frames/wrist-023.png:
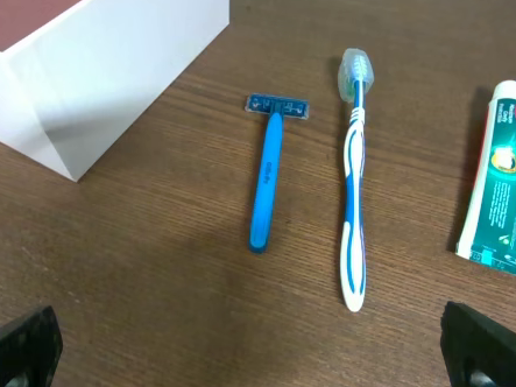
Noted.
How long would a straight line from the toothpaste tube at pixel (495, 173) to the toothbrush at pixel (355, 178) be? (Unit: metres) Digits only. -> 0.084
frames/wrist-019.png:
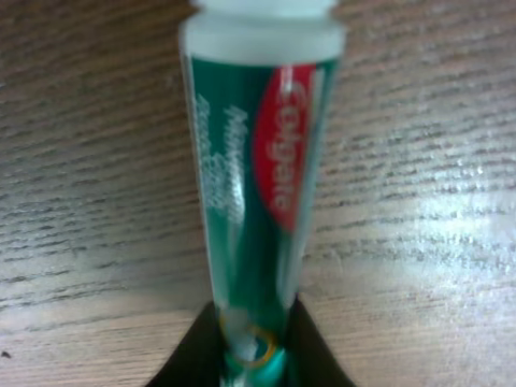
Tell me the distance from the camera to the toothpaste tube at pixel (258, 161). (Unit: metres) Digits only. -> 0.066
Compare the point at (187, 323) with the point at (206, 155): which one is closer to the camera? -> point at (206, 155)
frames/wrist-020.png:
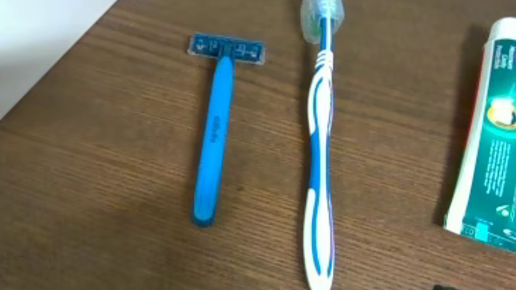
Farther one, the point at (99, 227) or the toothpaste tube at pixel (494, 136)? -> toothpaste tube at pixel (494, 136)
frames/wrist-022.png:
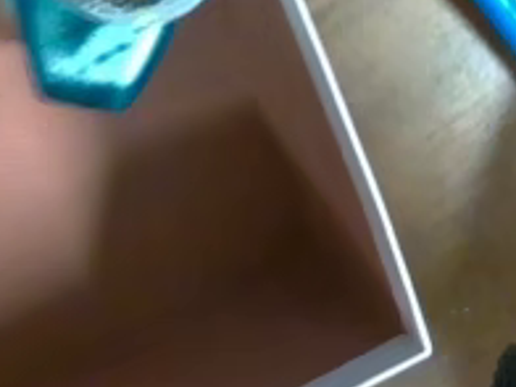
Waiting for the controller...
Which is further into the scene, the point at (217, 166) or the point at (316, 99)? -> point at (217, 166)
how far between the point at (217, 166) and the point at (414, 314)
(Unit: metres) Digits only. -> 0.099
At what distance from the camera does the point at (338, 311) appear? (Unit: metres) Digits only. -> 0.314
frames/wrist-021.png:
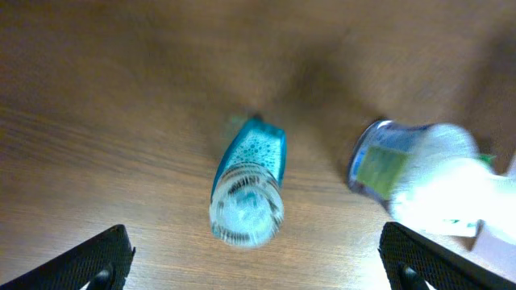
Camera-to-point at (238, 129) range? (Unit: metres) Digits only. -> 0.279
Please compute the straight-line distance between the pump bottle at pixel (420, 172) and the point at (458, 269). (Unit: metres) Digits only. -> 0.131
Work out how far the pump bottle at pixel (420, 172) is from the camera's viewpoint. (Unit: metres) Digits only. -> 0.177
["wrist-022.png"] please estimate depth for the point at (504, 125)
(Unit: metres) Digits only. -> 0.371
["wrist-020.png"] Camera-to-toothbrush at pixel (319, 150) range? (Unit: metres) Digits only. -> 0.231
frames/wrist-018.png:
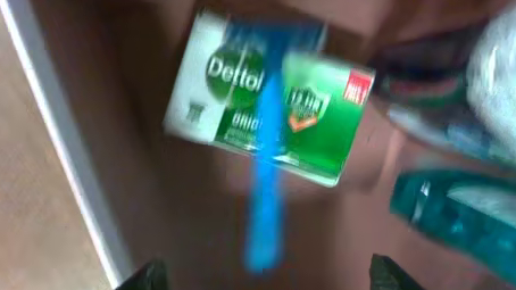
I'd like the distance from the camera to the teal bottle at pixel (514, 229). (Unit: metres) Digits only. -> 0.118
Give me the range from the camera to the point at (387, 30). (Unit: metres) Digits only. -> 0.195
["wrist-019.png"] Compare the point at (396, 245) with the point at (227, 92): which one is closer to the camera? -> point at (227, 92)
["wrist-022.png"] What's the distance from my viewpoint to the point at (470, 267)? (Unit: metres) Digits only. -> 0.384
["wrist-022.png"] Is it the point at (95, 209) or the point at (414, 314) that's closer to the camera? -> point at (414, 314)
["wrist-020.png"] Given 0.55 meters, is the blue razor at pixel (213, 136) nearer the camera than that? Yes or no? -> yes
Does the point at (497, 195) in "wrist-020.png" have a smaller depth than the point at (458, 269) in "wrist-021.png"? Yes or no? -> no
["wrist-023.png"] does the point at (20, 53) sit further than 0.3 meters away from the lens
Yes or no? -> no
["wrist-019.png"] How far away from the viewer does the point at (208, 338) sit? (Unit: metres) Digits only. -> 0.071
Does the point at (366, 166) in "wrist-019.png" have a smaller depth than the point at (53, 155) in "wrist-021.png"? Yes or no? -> yes
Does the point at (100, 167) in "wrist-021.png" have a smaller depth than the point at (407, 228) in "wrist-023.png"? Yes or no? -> no
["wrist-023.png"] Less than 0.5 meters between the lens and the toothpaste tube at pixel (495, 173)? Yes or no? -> yes
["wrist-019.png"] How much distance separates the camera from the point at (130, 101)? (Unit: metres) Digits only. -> 0.072
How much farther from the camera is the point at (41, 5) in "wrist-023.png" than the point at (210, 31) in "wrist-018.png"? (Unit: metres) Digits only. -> 0.155
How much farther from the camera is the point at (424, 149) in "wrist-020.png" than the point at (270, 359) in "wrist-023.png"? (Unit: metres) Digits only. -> 0.073
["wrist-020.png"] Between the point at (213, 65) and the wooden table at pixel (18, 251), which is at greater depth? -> point at (213, 65)
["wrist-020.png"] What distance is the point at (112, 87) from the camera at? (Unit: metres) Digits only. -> 0.244
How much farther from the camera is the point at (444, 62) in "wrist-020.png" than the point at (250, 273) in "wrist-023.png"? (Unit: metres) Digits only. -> 0.091
